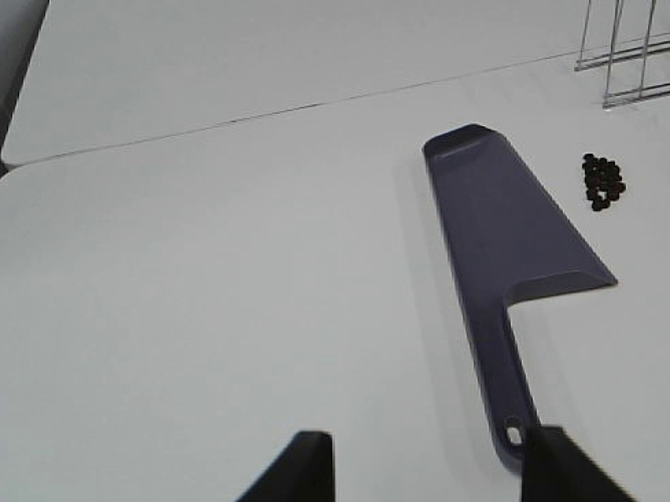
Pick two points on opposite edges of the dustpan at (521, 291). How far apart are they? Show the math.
Real size ~ 11.3 cm
Edges: (460, 307), (608, 271)
Apparent size = sqrt((608 - 460)**2 + (307 - 271)**2) = 152 px
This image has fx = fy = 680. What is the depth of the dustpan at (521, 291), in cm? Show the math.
Distance from the camera = focal length * real size / apparent size = 680 * 11.3 / 152 = 50.6 cm
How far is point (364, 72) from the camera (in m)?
0.739
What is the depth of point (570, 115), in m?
0.646
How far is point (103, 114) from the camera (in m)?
0.723
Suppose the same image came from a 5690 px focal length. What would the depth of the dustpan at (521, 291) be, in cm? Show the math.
Distance from the camera = focal length * real size / apparent size = 5690 * 11.3 / 152 = 423.0 cm
